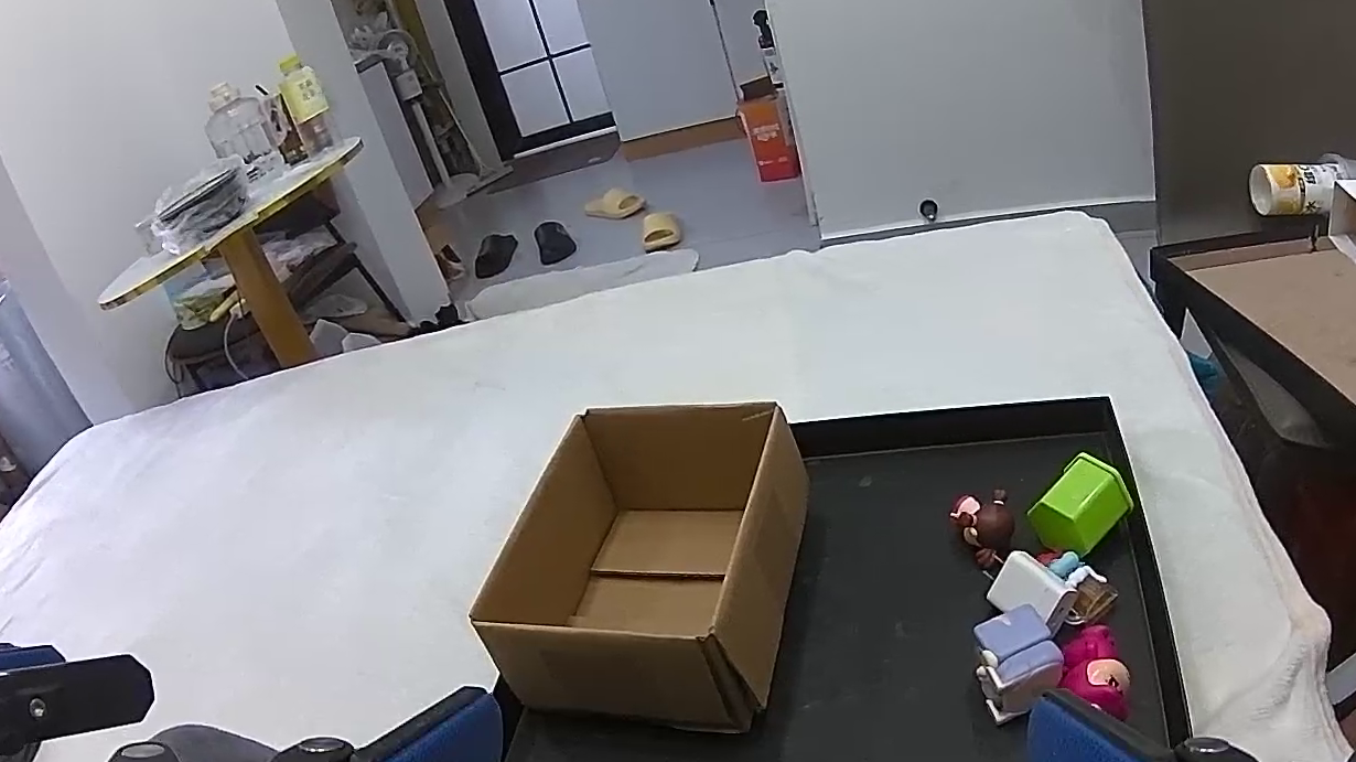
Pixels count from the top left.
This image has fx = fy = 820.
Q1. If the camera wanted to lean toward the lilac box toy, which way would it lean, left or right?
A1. Right.

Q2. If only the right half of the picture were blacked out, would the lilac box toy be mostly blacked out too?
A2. Yes.

